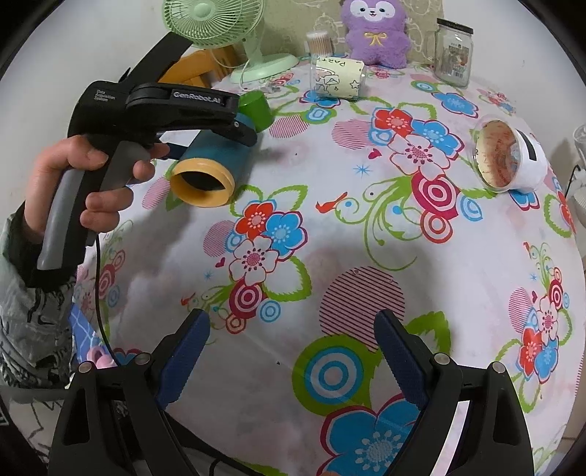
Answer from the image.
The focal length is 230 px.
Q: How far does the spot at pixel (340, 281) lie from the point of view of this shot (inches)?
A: 6.1 inches
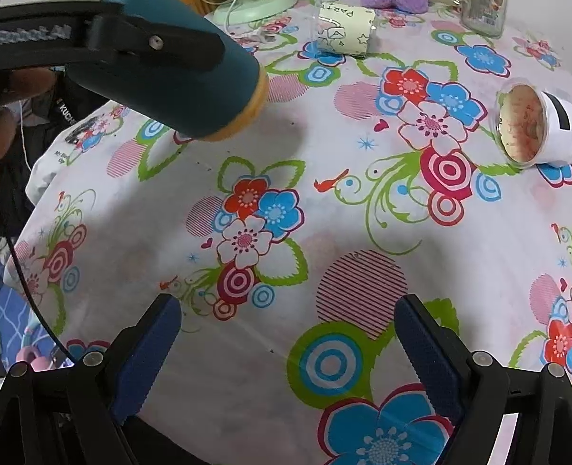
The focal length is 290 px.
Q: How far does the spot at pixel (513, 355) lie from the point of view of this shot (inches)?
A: 5.3 inches
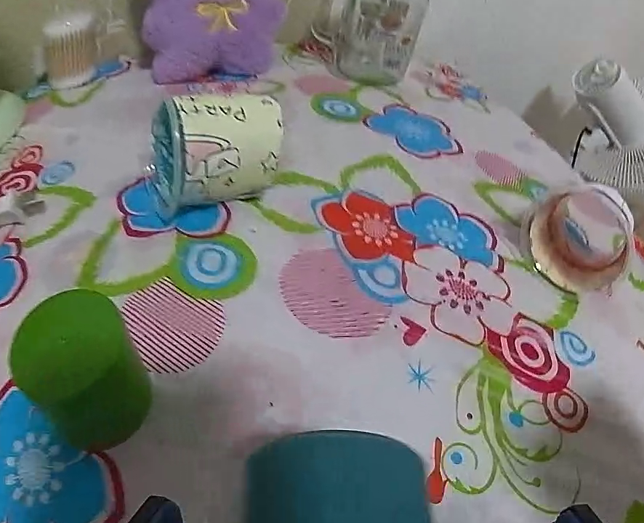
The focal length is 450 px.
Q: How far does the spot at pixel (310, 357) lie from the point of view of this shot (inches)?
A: 8.1 inches
